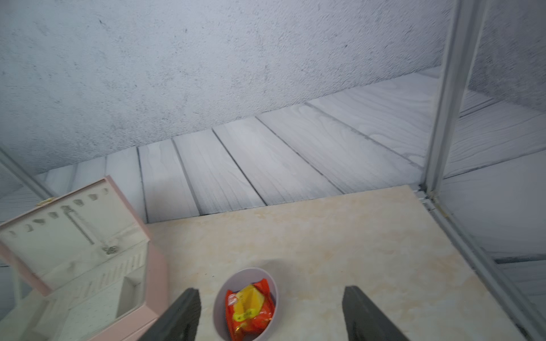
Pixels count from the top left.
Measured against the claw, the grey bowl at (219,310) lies left.
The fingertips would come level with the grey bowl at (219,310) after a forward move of 13.0 cm.
